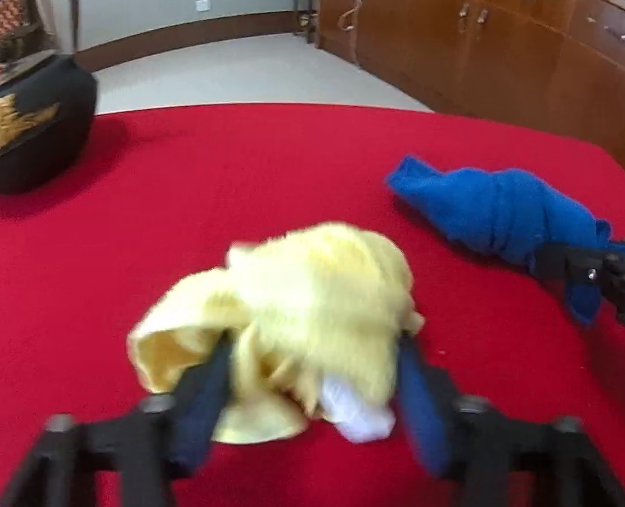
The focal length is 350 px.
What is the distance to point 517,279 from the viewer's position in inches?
6.42

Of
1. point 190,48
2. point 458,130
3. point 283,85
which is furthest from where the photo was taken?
point 190,48

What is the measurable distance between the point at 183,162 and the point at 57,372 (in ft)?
0.533

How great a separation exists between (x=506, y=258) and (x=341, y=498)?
14.0cm

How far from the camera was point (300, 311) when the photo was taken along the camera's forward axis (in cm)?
9.1

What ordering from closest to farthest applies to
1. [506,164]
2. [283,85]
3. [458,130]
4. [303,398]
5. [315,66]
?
[303,398], [506,164], [458,130], [283,85], [315,66]

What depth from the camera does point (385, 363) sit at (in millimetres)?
98

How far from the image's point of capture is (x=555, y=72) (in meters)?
0.768

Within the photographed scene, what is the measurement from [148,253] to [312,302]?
0.382 feet

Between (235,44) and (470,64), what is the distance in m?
1.630

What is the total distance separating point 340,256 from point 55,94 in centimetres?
24.8

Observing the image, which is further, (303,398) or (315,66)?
(315,66)

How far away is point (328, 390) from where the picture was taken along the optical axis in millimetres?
98

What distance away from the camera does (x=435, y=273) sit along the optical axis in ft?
0.541

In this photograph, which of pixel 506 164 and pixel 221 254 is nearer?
pixel 221 254

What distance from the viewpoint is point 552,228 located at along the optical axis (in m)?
0.138

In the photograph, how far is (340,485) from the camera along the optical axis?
0.328ft

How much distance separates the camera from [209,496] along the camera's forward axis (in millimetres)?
95

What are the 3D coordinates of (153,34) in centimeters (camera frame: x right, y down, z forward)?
(-107.7, -148.2, 179.4)

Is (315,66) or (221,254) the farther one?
(315,66)

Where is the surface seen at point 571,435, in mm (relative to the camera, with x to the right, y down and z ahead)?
(63, 45, 57)

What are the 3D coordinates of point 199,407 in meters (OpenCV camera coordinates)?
(-0.027, 0.037, 0.074)

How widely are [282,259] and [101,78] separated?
7.701ft
